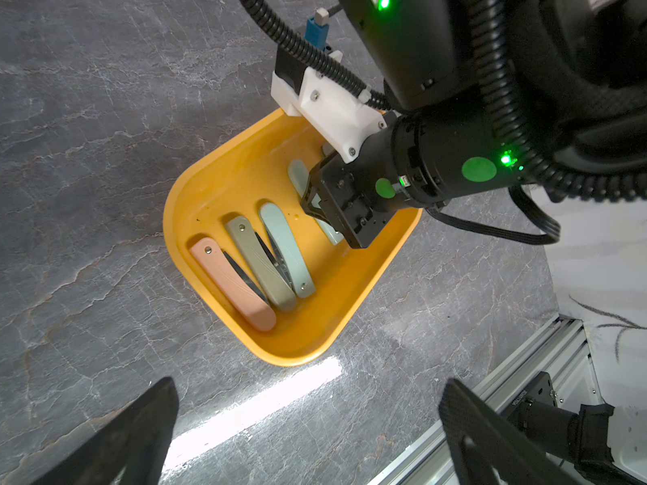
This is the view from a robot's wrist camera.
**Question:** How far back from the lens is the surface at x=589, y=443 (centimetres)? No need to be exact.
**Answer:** Close to 36 centimetres.

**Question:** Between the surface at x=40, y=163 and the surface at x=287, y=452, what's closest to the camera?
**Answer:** the surface at x=40, y=163

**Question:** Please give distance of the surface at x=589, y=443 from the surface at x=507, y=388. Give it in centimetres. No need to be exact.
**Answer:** I get 11 centimetres.

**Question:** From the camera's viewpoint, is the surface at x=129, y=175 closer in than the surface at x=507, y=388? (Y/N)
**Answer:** Y

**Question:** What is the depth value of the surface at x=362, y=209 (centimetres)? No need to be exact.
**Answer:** Depth: 21 centimetres.

